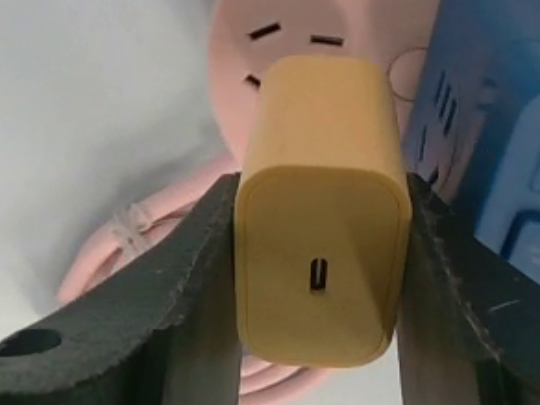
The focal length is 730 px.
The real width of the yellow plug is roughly 1 inch.
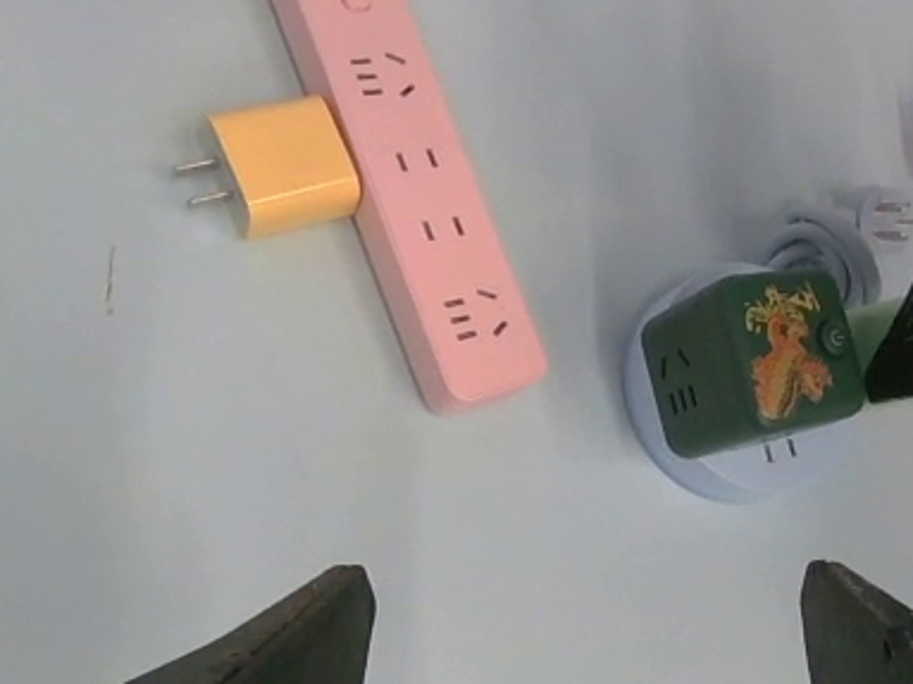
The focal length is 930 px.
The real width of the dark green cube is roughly 3 inches.
